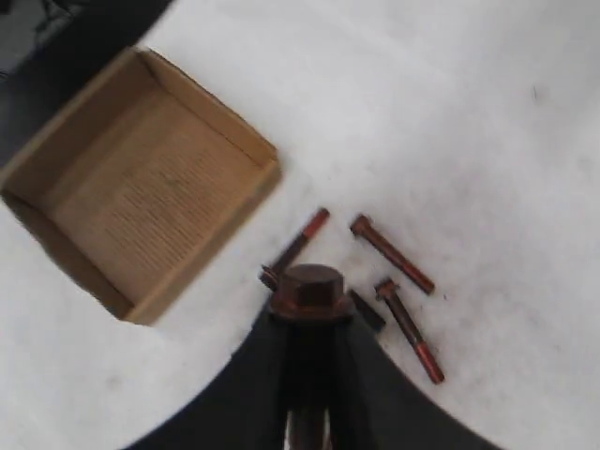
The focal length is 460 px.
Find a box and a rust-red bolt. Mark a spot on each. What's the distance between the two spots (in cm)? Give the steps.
Box: at (132, 187), depth ≈ 42.0 cm
Rust-red bolt: at (361, 227), depth ≈ 38.3 cm
Offset in the image plane ≈ 20.5 cm
Depth offset = 42.0 - 38.3 = 3.7 cm
Straight-line distance = √(offset in the image plane² + depth offset²) = √(20.5² + 3.7²) = 20.8 cm
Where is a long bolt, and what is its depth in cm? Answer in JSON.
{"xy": [386, 288], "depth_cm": 36.6}
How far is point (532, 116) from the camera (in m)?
0.42
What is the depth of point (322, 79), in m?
0.45
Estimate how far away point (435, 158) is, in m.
0.42
